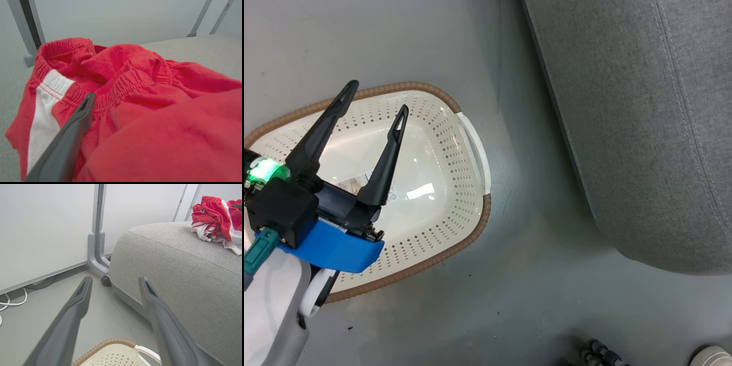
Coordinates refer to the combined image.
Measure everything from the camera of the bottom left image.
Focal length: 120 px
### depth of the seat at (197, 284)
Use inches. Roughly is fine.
12 inches

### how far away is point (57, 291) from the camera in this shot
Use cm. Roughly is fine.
58 centimetres

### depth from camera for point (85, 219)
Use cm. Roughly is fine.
57 centimetres

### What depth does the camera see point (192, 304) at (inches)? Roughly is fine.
12 inches

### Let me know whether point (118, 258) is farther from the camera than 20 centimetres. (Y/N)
Y

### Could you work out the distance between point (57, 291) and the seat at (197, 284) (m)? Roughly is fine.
0.57 metres

